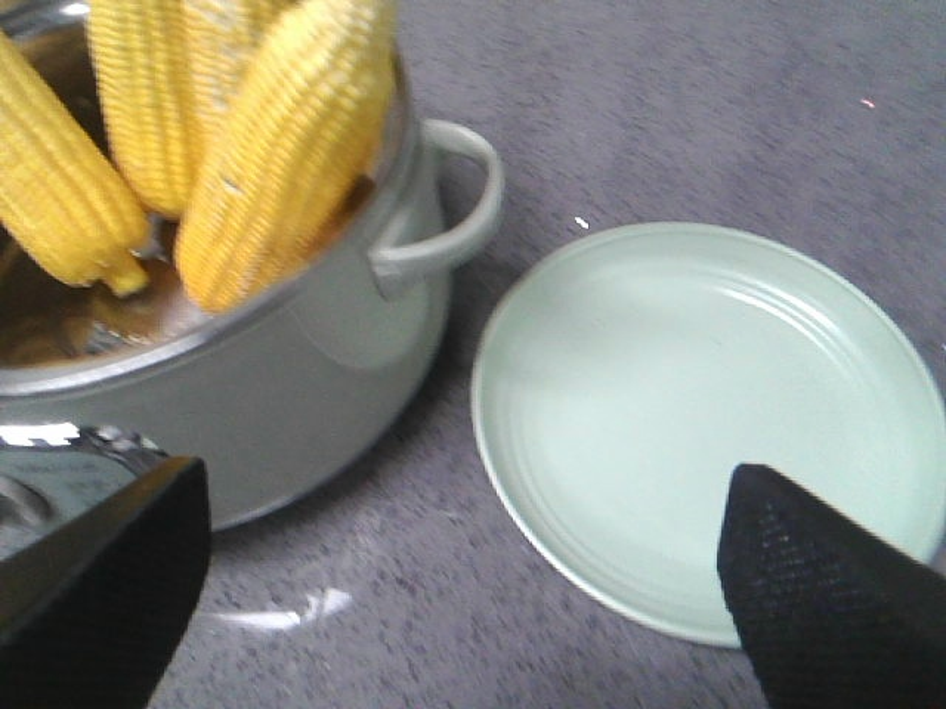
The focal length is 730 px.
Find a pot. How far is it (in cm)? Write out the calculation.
Position in the image: (274, 390)
Opposite edges: (18, 423), (497, 224)
Span in pixels = sqrt((497 - 18)^2 + (423 - 224)^2) = 519 px
Real span: about 16.6 cm
Depth = focal length * real span / span in pixels = 730 * 16.6 / 519 = 23.3 cm
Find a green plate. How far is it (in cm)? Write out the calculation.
Position in the image: (661, 355)
Opposite edges: (509, 509), (900, 334)
Span in pixels = sqrt((900 - 509)^2 + (509 - 334)^2) = 428 px
Real span: about 19.5 cm
Depth = focal length * real span / span in pixels = 730 * 19.5 / 428 = 33.3 cm
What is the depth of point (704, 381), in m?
0.348
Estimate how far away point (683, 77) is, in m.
0.495
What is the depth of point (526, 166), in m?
0.453
